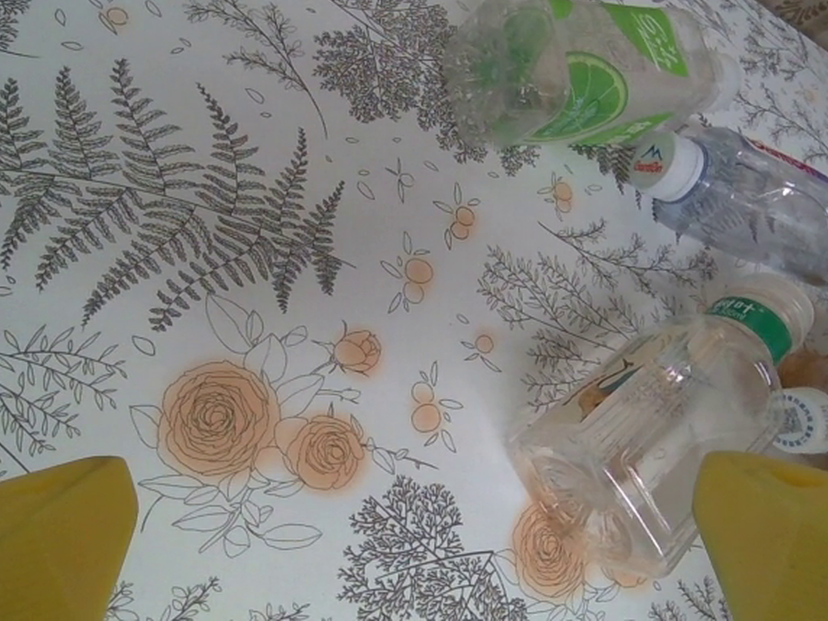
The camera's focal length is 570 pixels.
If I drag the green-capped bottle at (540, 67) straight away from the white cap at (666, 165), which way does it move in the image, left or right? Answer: left
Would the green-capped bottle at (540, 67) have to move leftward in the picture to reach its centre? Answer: yes
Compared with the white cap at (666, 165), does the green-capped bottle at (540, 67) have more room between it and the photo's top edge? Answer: no
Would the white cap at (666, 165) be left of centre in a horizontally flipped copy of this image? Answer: yes
